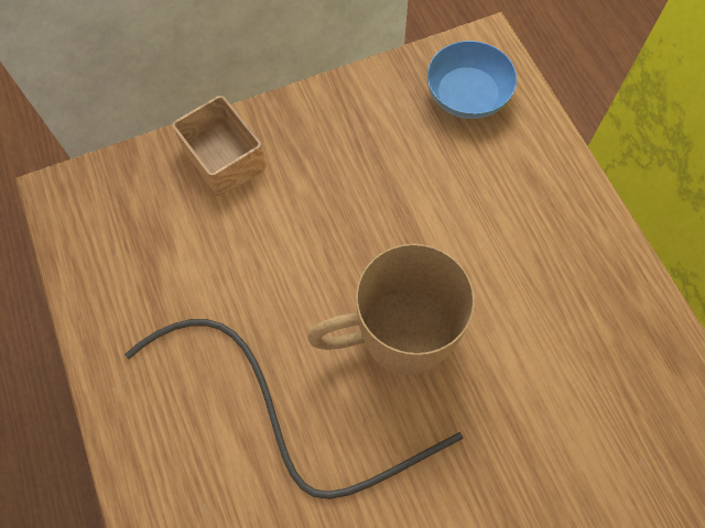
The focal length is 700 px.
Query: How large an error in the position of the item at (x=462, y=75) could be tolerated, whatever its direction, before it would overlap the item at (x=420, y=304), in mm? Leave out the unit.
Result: 170
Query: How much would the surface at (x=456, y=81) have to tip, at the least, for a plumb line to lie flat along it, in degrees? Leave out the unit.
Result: 90
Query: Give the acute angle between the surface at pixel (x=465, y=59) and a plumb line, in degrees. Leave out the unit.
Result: 39
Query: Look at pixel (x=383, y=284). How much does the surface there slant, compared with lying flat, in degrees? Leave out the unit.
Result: 84
